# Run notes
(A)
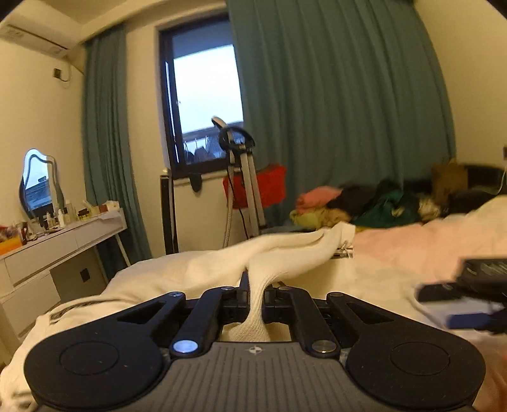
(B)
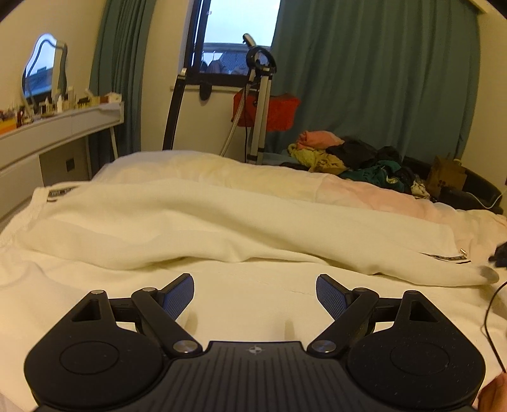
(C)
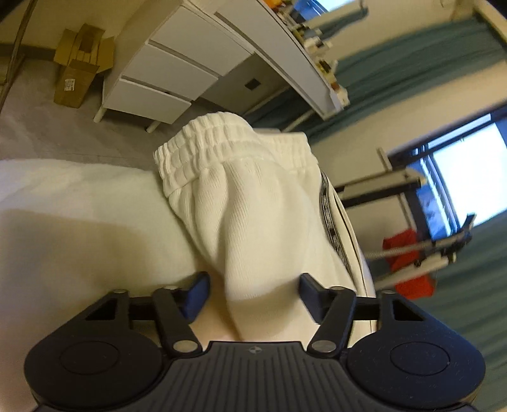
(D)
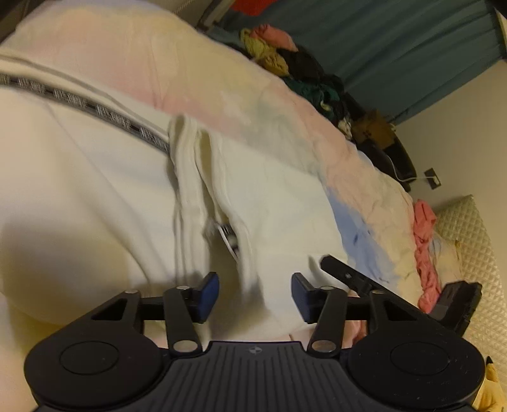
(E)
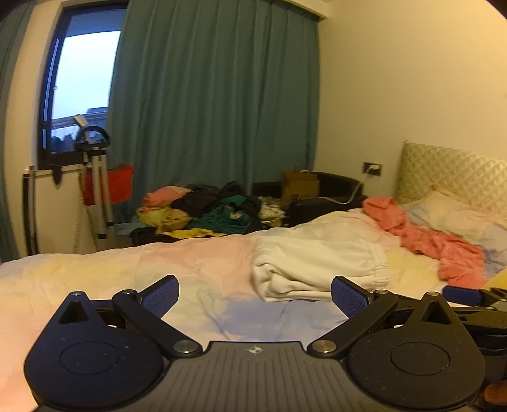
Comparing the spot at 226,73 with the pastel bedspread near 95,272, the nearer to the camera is the pastel bedspread near 95,272.
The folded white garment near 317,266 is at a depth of 0.56 m.
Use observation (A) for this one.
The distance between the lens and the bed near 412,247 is 0.48 m.
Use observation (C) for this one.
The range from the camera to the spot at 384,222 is 1.45 m.
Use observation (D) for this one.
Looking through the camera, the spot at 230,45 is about 1.01 m away.
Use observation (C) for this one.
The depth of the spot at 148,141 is 1.03 m.
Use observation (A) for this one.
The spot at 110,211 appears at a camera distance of 1.44 m.
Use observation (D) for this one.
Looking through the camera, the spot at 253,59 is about 1.05 m away.
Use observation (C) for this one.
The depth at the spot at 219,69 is 0.79 m.
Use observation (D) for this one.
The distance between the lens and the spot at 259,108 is 0.44 m.
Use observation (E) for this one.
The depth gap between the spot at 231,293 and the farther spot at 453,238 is 0.26 m.
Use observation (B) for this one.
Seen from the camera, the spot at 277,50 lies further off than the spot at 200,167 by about 0.69 m.
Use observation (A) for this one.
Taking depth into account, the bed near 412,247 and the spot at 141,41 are 2.38 m apart.
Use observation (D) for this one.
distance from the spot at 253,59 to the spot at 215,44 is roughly 0.79 m
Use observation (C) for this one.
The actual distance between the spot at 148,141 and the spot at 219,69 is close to 0.50 m.
